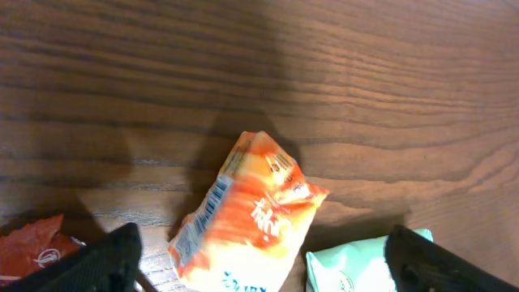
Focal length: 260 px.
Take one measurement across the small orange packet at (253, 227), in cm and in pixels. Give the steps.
Actual size ~ 5.4 cm
Endpoints: (206, 195), (295, 256)
Size in pixels = sqrt((295 - 206)**2 + (256 - 195)**2) = 108 px
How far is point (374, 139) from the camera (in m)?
0.199
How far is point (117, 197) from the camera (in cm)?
11.9
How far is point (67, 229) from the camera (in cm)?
11.1
